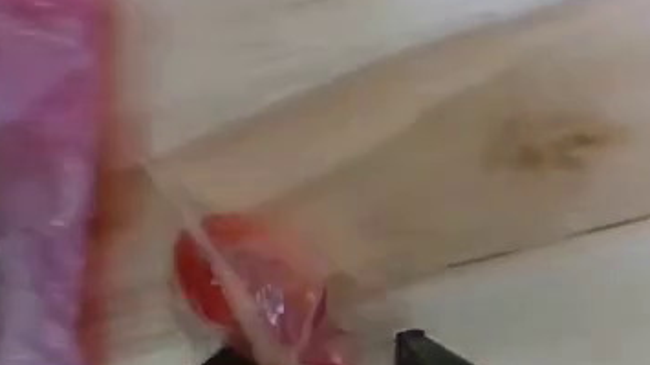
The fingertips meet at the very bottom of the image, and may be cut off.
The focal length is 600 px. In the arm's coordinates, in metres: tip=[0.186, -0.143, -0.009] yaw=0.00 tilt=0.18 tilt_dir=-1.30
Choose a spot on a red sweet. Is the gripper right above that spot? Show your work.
Red sweet: at (257, 323)
Going straight down, the gripper lands at: (329, 357)
Gap right in the picture ≈ -0.013 m
Gap up in the picture ≈ 0.012 m
Picture right, in the arm's axes = (cos(yaw), sin(yaw)) = (cos(0.00), sin(0.00)) = (1.000, 0.000)
Picture up, in the arm's axes = (-sin(yaw), cos(yaw)) = (0.000, 1.000)
Move = gap right × picture right + gap up × picture up = -0.013 × (1.000, 0.000) + 0.012 × (0.000, 1.000) = (-0.013, 0.012) m
Target = tip + move = (0.186, -0.143) + (-0.013, 0.012) = (0.173, -0.131) m
Length of the move = √((-0.013)² + 0.012²) = 0.018 m
Lined up (within 0.02 m)? 0.018 < 0.02, so yes
